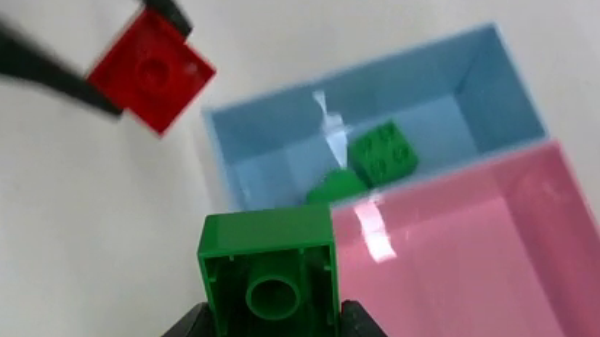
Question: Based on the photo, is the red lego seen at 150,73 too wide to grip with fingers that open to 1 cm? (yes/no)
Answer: yes

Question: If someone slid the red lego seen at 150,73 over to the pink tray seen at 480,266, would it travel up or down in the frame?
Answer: down

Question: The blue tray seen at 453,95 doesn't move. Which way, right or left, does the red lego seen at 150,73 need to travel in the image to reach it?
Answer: right

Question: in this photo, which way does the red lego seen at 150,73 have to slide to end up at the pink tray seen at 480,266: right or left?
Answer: right

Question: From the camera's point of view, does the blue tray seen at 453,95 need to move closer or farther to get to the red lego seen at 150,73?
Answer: closer

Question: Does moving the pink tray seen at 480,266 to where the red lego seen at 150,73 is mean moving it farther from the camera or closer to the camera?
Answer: closer

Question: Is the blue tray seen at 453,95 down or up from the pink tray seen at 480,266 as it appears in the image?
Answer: up

